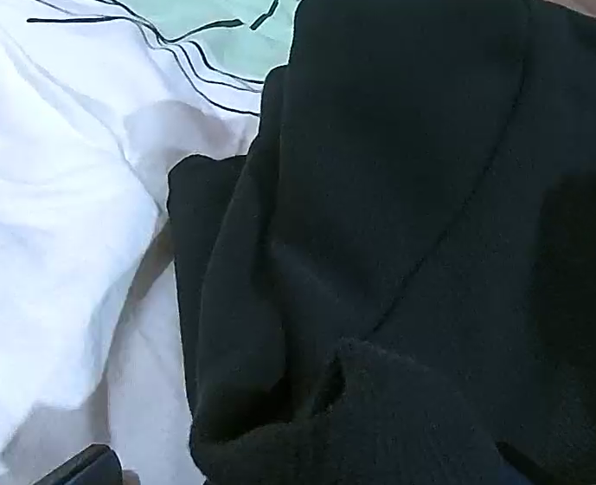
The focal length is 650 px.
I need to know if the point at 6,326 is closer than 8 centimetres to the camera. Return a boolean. False
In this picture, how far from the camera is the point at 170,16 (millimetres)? 366 millimetres
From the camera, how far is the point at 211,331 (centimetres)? 14.7 centimetres
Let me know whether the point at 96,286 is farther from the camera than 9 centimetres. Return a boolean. True
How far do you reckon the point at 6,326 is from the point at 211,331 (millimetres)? 50 millimetres
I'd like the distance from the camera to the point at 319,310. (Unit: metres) 0.153 metres
